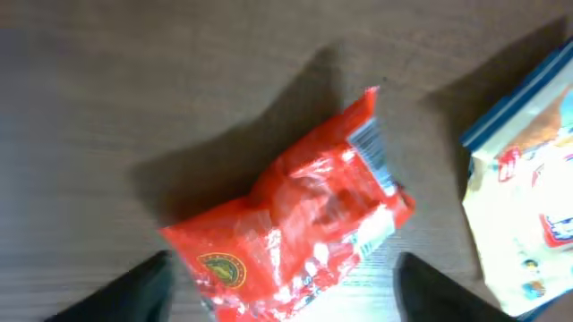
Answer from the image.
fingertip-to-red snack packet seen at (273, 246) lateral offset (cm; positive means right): -0.6
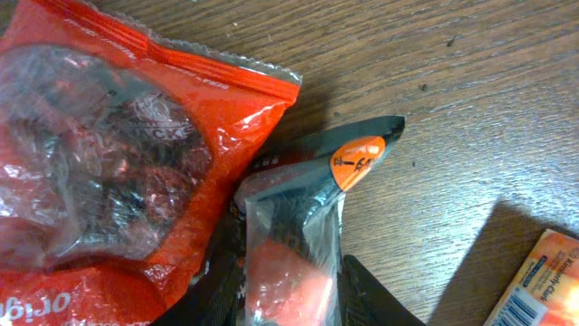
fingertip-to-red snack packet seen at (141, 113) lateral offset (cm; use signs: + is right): -4.5
